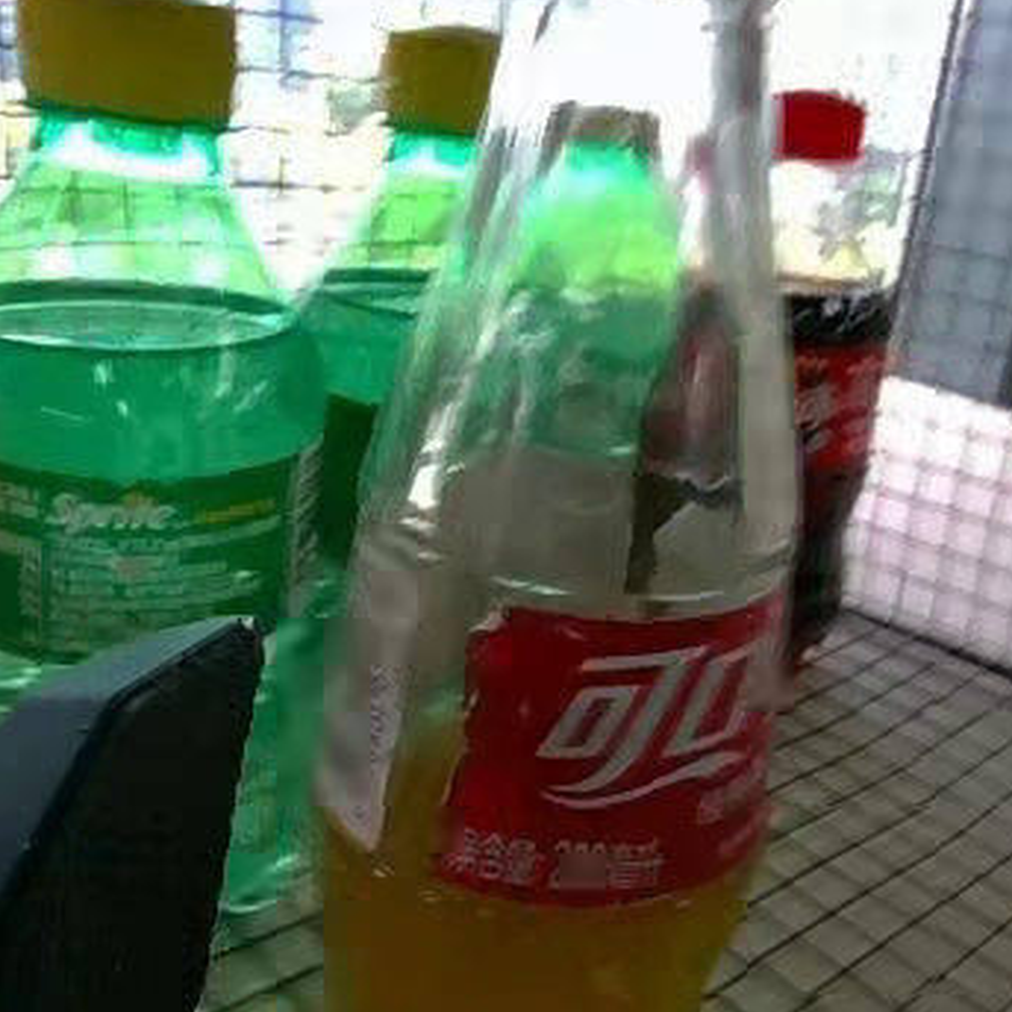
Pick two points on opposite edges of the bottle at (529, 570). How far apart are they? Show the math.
Physical size: about 5.0 cm
Edge pixels: (354, 554), (781, 593)
Apparent size = sqrt((781 - 354)^2 + (593 - 554)^2) = 429 px
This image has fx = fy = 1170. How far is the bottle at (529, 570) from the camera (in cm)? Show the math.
Depth = focal length * physical size / apparent size = 1170 * 5.0 / 429 = 13.6 cm
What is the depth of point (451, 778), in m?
0.129
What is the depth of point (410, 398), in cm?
13.3
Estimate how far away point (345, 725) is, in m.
0.139
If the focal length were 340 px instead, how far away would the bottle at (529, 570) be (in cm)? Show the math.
Depth = focal length * physical size / apparent size = 340 * 5.0 / 429 = 4.0 cm
